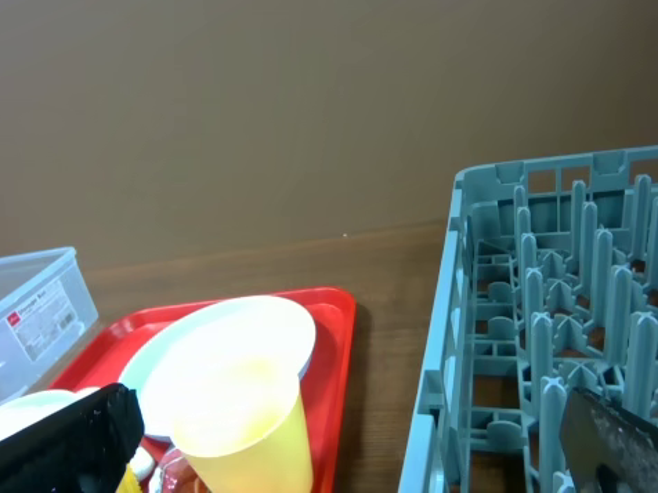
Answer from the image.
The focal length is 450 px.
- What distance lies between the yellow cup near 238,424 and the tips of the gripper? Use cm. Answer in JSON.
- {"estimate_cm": 23}
